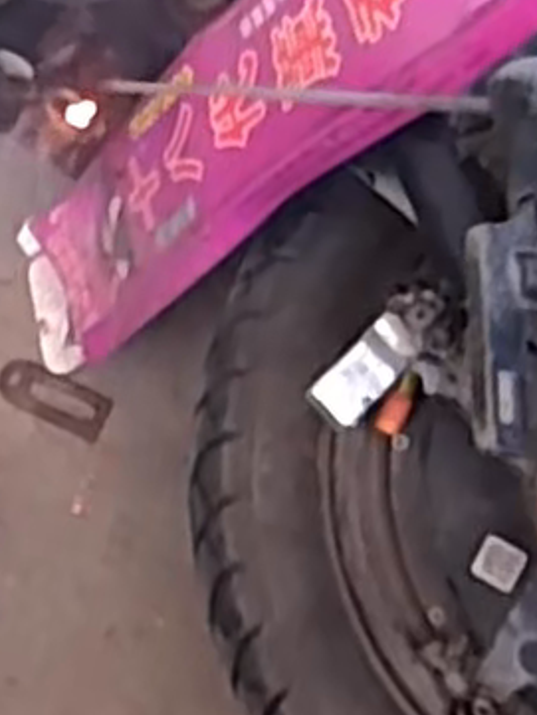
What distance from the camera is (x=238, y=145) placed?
54.3cm

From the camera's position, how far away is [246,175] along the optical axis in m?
0.534

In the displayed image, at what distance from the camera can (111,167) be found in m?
0.637

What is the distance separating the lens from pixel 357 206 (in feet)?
1.841

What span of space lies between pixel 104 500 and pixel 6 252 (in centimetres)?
14.6

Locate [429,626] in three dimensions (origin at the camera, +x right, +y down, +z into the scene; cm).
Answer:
(6.1, 10.2, 55.8)

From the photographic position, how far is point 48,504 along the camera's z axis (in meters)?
0.756

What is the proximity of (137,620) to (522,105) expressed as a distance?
1.507ft

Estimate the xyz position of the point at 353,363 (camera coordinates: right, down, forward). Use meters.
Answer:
(0.031, 0.002, 0.518)

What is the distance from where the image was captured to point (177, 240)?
59.8 cm

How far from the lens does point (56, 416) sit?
0.769 m

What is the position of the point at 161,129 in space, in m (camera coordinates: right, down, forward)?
(-0.046, -0.098, 0.597)

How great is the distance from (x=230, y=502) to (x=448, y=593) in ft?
0.295

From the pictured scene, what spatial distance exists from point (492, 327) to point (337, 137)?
171 mm

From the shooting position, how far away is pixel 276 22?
51.9 centimetres

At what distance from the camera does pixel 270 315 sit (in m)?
0.569
